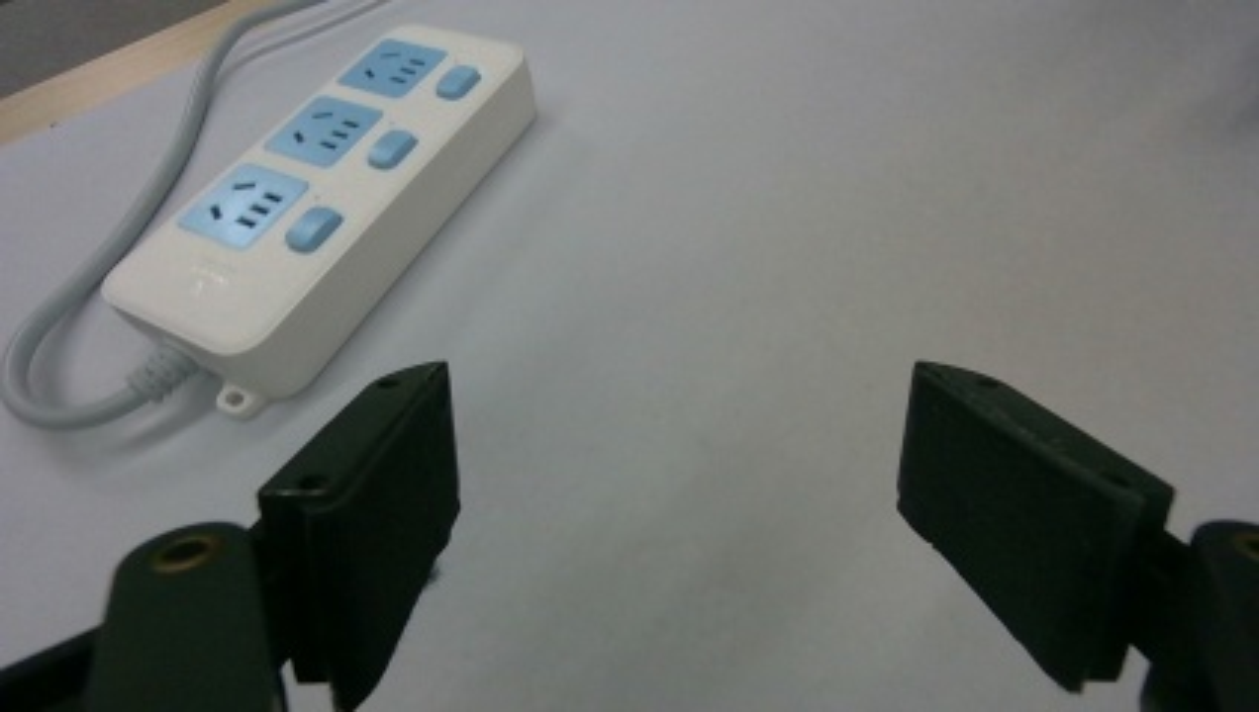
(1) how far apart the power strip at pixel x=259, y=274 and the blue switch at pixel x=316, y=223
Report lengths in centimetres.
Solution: 2.4 cm.
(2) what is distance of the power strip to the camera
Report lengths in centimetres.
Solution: 20.2 cm.
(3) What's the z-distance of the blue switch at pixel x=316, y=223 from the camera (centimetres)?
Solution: 20.9 cm.
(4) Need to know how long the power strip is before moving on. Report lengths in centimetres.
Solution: 16.3 cm.
